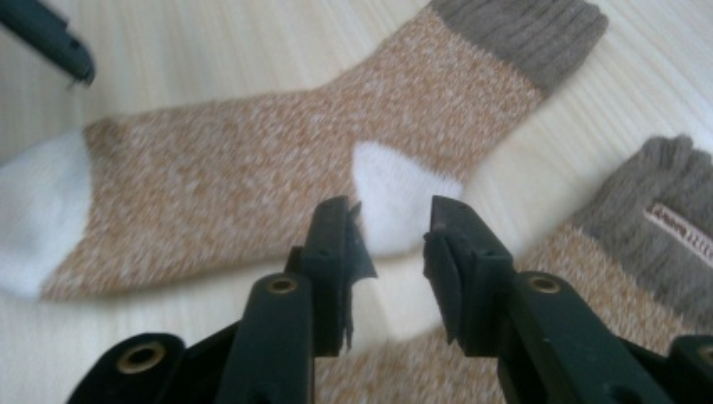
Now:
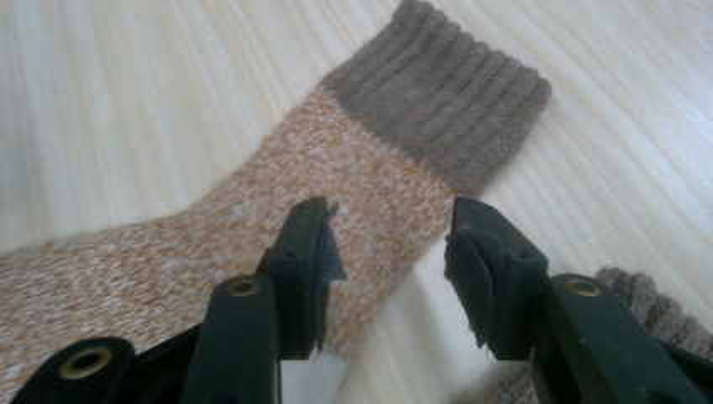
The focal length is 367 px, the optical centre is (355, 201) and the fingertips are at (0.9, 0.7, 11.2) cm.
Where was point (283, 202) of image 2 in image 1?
[404, 83]
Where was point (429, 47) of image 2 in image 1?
out of view
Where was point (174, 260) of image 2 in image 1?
[319, 115]
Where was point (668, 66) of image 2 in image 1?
[693, 23]
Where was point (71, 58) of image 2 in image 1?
out of view
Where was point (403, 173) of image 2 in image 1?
[495, 71]
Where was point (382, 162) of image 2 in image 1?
[478, 63]
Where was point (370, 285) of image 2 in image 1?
[476, 139]
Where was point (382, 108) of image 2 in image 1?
[478, 25]
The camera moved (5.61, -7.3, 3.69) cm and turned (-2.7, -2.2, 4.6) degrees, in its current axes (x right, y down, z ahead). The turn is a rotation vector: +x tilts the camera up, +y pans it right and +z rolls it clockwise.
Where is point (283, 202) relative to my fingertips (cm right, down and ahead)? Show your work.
Match in image 1: (404, 83)
Lens distortion: small
Corrected for the turn = (404, 83) rotated by (2.7, 2.2, -4.6) degrees = (409, 59)
Disparity in y = 59 − 202 = -143 px
Pixels from centre = 59 − 201 = -142 px
Depth = (focal length × move down − pixels from centre × move ahead) / disparity = (367 × (-7.3) − (-142) × 3.69) / (-143) = (-2679.1 − (-523.98)) / (-143) = -2155.12 / (-143) = 15.1 cm
Right of the camera = (x − centre x) × depth / focal length = (283 − 355) × 15.1 / 367 = -3.0 cm
Down from the camera = (y − centre y) × depth / focal length = (202 − 201) × 15.1 / 367 = 0.0 cm
From the fingertips = (right, down, depth) − fingertips = (-3.0, 0.0, 15.1) − (0.9, 0.7, 11.2) = (-3.9, -0.7, 3.9) cm
Between the fingers? no
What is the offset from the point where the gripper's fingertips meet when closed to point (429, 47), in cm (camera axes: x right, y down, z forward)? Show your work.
Match in image 1: out of view, so can't triangulate
Depth ≈ 16.7 cm
Right of the camera = (x − centre x) × depth / focal length = (429 − 355) × 16.7 / 367 = 3.4 cm
Down from the camera = (y − centre y) × depth / focal length = (47 − 201) × 16.7 / 367 = -7.0 cm
From the fingertips = (right, down, depth) − fingertips = (3.4, -7.0, 16.7) − (0.9, 0.7, 11.2) = (2.5, -7.7, 5.5) cm
Between the fingers? no
